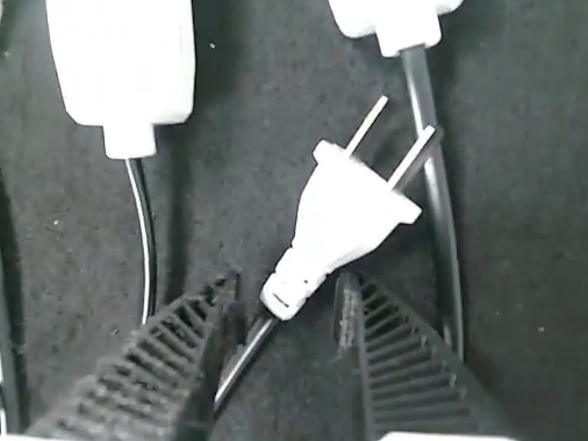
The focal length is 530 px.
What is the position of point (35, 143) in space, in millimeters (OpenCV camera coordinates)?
(-68, -20, 138)

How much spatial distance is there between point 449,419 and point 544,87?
0.072 m

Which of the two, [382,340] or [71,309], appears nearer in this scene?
[382,340]

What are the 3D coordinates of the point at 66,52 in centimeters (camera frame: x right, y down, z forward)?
(-5.0, -3.7, 11.5)

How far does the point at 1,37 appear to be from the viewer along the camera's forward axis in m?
0.138

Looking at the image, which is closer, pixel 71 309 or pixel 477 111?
pixel 477 111

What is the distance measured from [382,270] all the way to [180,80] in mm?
63

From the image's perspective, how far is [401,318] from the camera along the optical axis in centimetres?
10.5

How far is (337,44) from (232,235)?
0.168ft

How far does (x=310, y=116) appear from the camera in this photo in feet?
0.403

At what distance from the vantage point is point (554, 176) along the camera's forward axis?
4.49 inches

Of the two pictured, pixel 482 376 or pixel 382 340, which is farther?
pixel 482 376

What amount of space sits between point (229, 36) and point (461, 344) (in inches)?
3.53

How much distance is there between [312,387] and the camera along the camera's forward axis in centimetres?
12.8

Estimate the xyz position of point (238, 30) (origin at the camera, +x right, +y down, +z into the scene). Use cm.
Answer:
(-1.3, -4.5, 12.6)

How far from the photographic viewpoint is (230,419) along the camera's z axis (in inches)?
5.24

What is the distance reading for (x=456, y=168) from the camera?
4.63 inches

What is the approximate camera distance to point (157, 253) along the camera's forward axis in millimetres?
133

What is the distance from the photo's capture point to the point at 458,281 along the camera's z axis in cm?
11.9

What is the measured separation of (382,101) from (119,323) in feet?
0.283

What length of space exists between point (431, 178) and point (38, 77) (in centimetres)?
10.3
